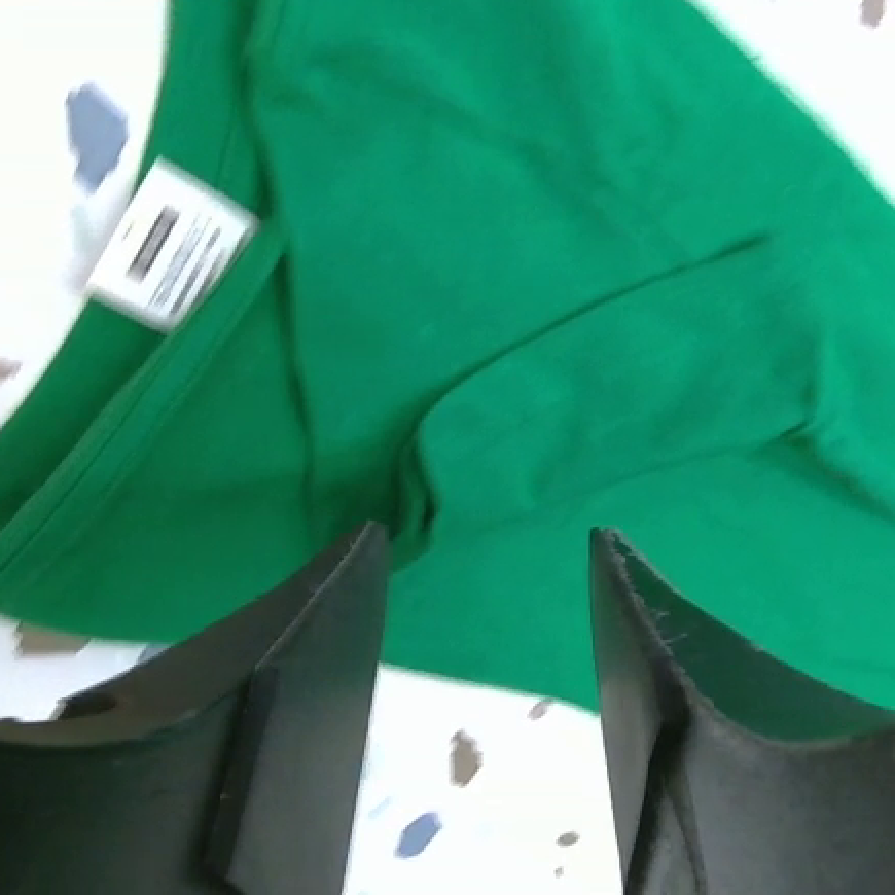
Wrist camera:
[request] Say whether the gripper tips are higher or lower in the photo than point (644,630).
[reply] Higher
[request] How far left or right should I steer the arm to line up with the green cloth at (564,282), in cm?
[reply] 1.9 centimetres right
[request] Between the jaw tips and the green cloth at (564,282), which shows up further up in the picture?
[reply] The green cloth at (564,282)
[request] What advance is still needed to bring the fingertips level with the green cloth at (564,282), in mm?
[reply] Roughly 105 millimetres
